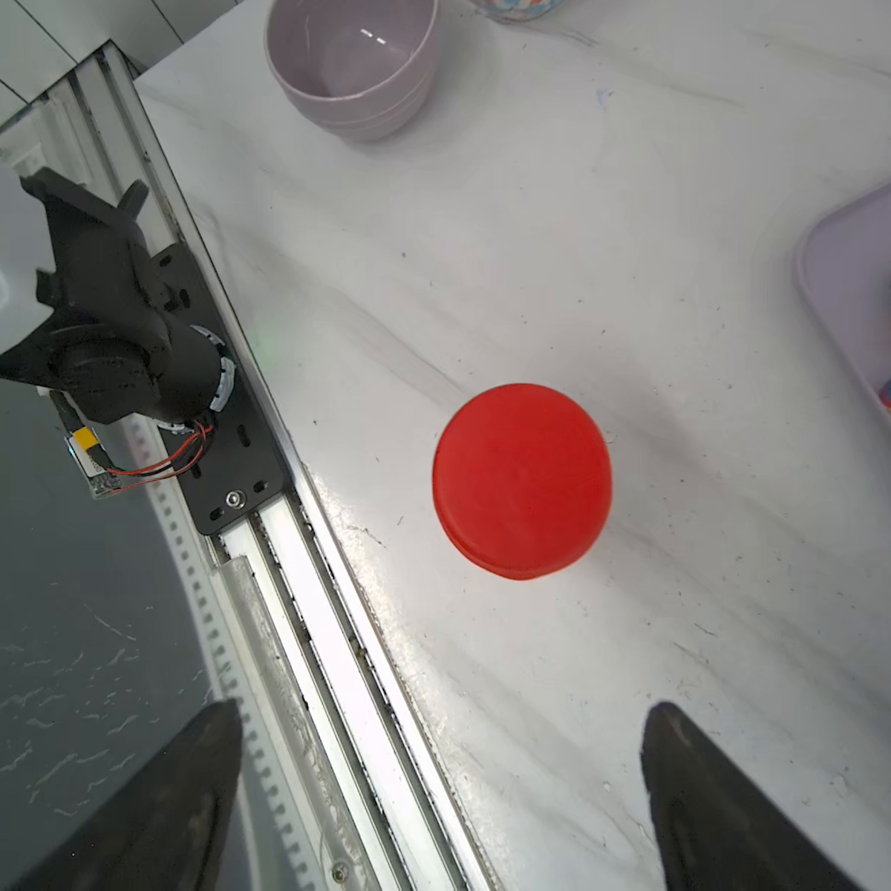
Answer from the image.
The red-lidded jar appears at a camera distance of 7.1 inches.
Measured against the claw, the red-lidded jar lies right.
